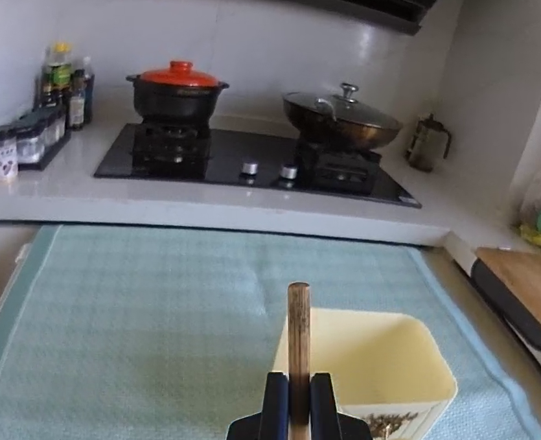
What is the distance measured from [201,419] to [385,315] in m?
0.234

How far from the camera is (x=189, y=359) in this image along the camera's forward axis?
0.470m

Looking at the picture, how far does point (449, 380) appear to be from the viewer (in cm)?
34.1

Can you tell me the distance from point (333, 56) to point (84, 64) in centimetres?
75.8

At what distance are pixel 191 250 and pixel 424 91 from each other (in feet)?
3.444

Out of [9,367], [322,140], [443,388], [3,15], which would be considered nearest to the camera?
[443,388]

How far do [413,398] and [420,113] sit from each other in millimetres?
1175

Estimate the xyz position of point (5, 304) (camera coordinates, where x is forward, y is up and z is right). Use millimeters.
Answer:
(483, -106, -390)

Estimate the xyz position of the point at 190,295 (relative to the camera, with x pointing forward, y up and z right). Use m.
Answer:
(0.582, -0.110, -0.120)

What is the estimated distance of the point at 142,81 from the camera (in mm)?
850

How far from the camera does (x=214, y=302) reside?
578mm

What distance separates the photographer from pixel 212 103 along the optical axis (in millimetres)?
931

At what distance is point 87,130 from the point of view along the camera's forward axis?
3.414ft

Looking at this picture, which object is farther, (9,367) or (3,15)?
(3,15)

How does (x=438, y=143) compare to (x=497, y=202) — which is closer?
(x=497, y=202)

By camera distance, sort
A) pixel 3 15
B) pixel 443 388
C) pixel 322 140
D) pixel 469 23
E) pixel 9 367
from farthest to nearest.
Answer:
pixel 469 23, pixel 322 140, pixel 3 15, pixel 9 367, pixel 443 388

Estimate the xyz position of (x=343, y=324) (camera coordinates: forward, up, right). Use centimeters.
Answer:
(41.4, -11.2, 7.8)

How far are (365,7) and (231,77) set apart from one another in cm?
45.7

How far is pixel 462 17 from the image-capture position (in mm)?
1147

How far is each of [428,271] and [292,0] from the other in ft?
2.719

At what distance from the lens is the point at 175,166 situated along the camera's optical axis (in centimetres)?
86.6

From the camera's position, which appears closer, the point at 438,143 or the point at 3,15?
the point at 3,15

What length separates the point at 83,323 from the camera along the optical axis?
486 millimetres
